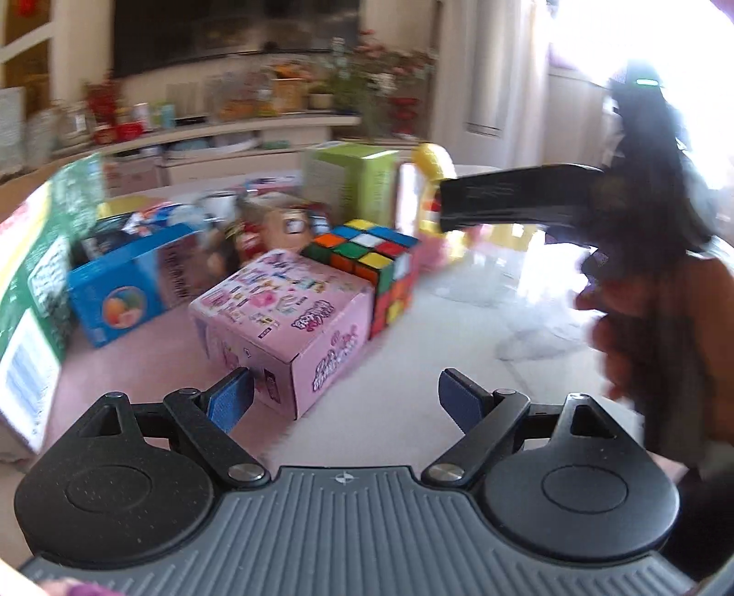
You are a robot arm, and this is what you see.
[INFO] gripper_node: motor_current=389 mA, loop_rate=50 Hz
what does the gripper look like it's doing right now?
It seems to be moving in with open jaws to pick up the pink box.
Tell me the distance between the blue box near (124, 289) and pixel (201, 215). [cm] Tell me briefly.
Around 9.9 cm, point to point.
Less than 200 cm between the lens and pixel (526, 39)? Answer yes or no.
Yes.
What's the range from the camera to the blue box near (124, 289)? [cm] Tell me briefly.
Roughly 19.6 cm.
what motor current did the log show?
389 mA
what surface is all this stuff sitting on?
a light-coloured tabletop
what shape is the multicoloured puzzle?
a cube
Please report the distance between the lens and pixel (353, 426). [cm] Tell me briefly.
Somewhere near 16.4 cm.
